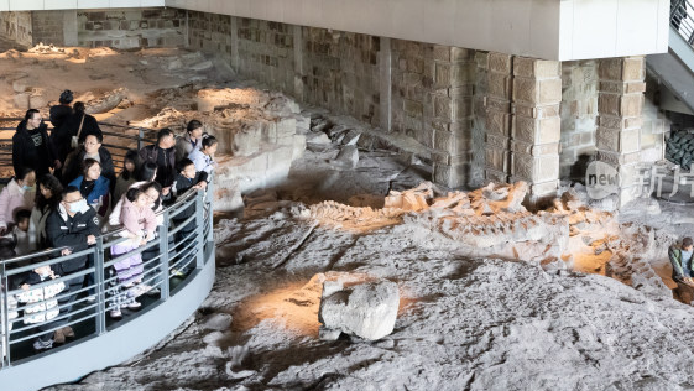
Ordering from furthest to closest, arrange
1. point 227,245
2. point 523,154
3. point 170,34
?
point 170,34
point 523,154
point 227,245

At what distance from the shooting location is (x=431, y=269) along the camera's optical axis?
35.2 ft

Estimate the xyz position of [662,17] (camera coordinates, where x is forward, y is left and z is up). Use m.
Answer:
(14.83, -4.88, 2.75)

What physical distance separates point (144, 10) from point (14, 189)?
78.9 ft

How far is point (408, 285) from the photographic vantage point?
33.3 ft

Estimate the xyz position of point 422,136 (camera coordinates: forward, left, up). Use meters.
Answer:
(19.85, -1.55, 1.21)

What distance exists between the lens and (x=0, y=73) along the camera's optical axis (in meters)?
24.5

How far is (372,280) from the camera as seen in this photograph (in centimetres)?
1019

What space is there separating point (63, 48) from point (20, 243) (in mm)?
22250

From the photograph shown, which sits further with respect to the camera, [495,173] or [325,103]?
[325,103]

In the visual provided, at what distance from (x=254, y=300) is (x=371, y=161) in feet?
30.3

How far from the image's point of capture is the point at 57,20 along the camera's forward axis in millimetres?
30509

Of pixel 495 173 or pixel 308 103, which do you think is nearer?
pixel 495 173

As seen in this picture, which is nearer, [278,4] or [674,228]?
[674,228]

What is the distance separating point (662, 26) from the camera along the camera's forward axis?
14.9 metres

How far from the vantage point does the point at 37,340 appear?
7771 mm

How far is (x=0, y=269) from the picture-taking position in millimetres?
7251

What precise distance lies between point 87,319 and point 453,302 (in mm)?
3497

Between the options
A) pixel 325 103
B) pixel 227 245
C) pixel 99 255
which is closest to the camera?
pixel 99 255

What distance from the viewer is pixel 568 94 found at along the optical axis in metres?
18.3

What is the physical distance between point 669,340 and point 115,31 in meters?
25.7

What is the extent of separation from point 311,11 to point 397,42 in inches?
76.8

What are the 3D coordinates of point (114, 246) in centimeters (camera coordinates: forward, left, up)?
(836, 200, -44)
